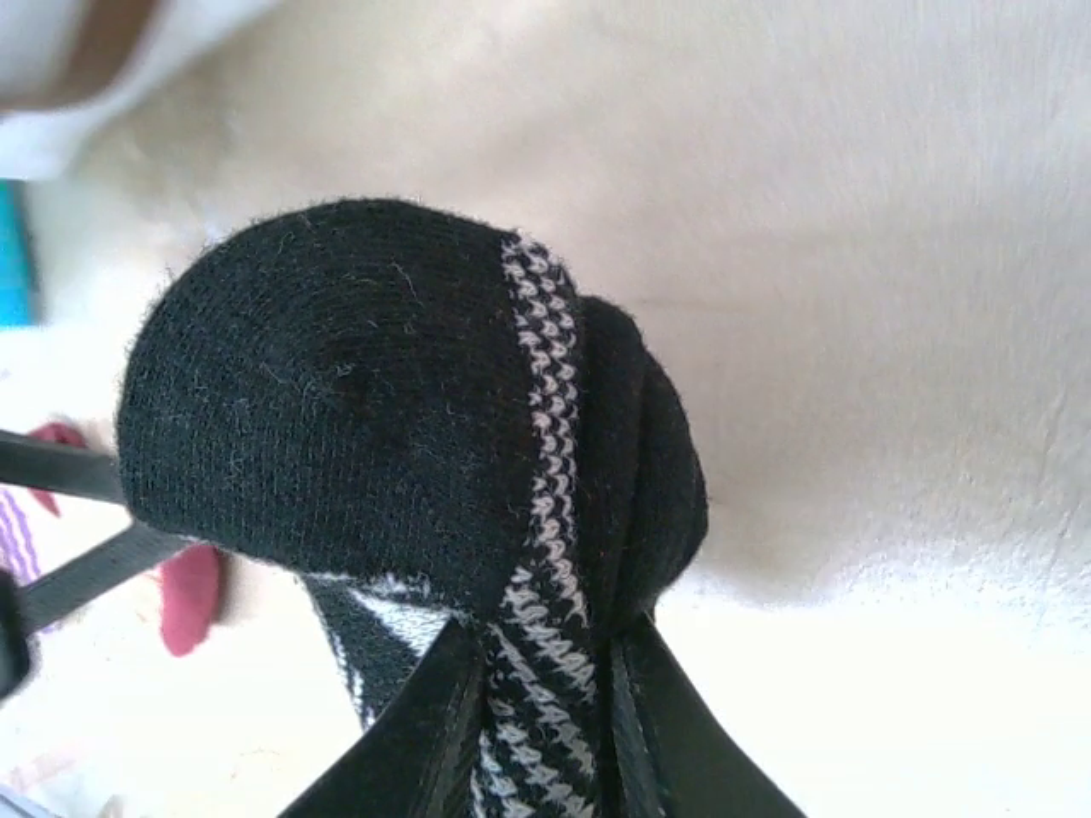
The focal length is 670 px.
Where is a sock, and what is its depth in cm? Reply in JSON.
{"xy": [380, 401], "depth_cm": 6.4}
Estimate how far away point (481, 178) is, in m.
0.17
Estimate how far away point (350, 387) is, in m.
0.06
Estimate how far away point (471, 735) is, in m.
0.07
